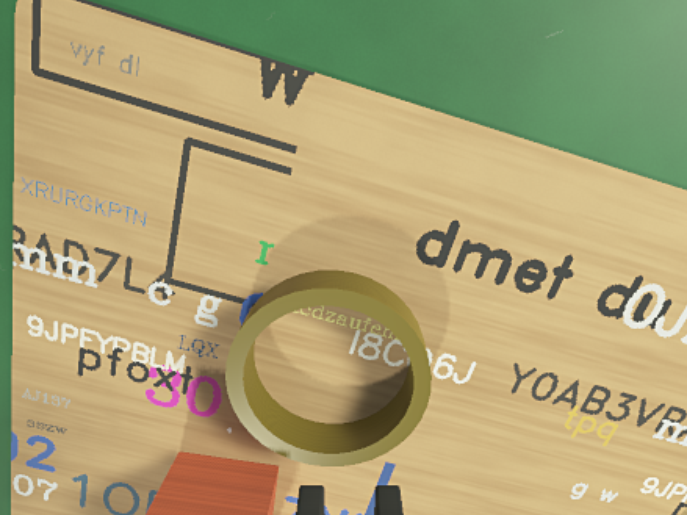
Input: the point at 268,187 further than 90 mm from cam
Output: Yes.
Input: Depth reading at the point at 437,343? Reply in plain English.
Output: Its depth is about 233 mm.
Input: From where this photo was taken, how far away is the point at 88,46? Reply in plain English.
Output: It's about 203 mm away.
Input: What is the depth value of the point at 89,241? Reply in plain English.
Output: Its depth is about 225 mm.
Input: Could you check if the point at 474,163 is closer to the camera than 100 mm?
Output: No.
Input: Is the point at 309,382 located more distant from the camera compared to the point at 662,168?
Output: Yes.
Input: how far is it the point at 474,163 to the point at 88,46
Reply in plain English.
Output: 158 mm or so.
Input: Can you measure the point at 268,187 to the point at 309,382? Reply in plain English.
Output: I'd say 97 mm.
